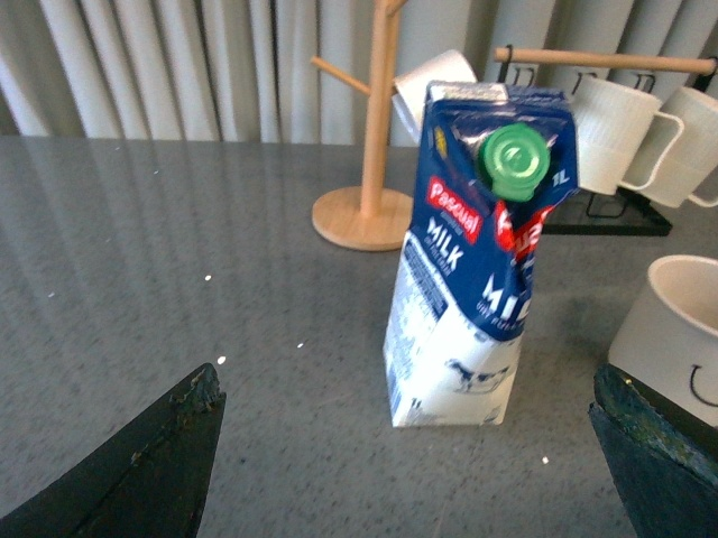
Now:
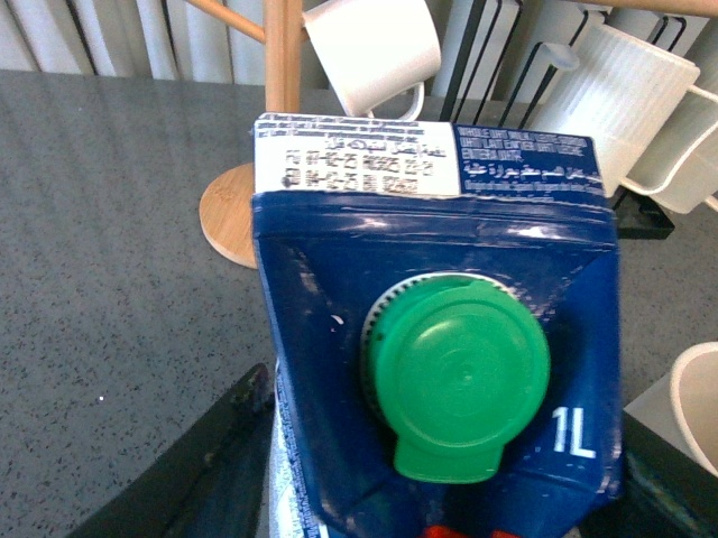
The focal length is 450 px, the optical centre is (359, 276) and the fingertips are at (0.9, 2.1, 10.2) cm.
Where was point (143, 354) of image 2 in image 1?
[286, 295]
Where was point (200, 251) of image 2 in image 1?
[314, 240]
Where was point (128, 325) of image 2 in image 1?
[274, 279]
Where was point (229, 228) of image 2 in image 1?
[335, 224]
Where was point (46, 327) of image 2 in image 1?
[222, 279]
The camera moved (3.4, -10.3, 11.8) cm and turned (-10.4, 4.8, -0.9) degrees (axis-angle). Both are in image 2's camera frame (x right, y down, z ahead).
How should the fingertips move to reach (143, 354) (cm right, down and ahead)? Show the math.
Same point in image 1: (286, 295)
Lens distortion: small
Without the rotation = (286, 295) rotated by (10.4, -4.8, 0.9) degrees = (246, 211)
Parallax in y = 211 - 354 = -143 px
Pixels from centre = 211 - 276 = -65 px
Depth = (focal length * move down - pixels from centre * move ahead) / parallax = (450 * (-10.3) - (-65) * 11.8) / (-143) = (-4635 - (-767)) / (-143) = -3868 / (-143) = 27.0 cm
Right of the camera = (x - centre x) * depth / focal length = (143 - 359) * 27.0 / 450 = -13.0 cm
Down from the camera = (y - centre y) * depth / focal length = (354 - 276) * 27.0 / 450 = 4.7 cm
From the fingertips = (right, down, depth) - fingertips = (-13.0, 4.7, 27.0) - (0.9, 2.1, 10.2) = (-13.9, 2.6, 16.8) cm
Is that point where the fingertips would close? no
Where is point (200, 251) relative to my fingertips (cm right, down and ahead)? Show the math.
Same point in image 1: (314, 240)
Lens distortion: small
Without the rotation = (314, 240) rotated by (10.4, -4.8, 0.9) degrees = (275, 154)
Parallax in y = 154 - 251 = -97 px
Pixels from centre = 154 - 276 = -122 px
Depth = (focal length * move down - pixels from centre * move ahead) / parallax = (450 * (-10.3) - (-122) * 11.8) / (-97) = (-4635 - (-1439.6)) / (-97) = -3195.4 / (-97) = 32.9 cm
Right of the camera = (x - centre x) * depth / focal length = (200 - 359) * 32.9 / 450 = -11.6 cm
Down from the camera = (y - centre y) * depth / focal length = (251 - 276) * 32.9 / 450 = -1.8 cm
From the fingertips = (right, down, depth) - fingertips = (-11.6, -1.8, 32.9) - (0.9, 2.1, 10.2) = (-12.5, -3.9, 22.7) cm
Is that point where the fingertips would close? no
